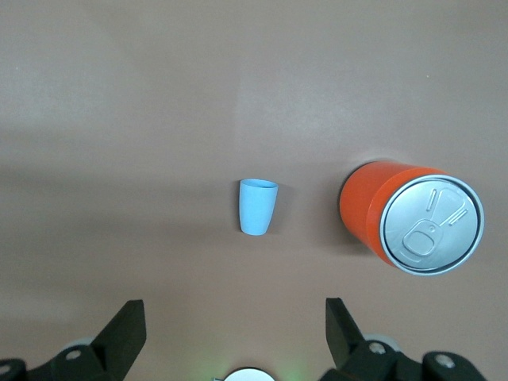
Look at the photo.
* **end effector line-up move for the cup at pixel (x=258, y=194) (centimetres):** 2 to the right, 0 up
* **sideways offset of the can from fingertips (centimetres):** 26 to the right
* **fingertips to the cup at pixel (x=258, y=194) along approach axis (centimetres):** 44
* **the can z distance from camera (centimetres):** 47
